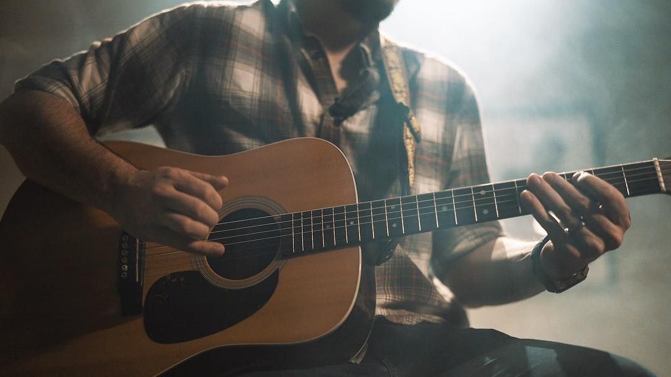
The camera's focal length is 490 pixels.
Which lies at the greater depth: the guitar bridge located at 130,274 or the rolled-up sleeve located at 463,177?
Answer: The rolled-up sleeve is deeper.
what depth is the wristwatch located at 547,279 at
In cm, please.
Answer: Close to 60 cm.
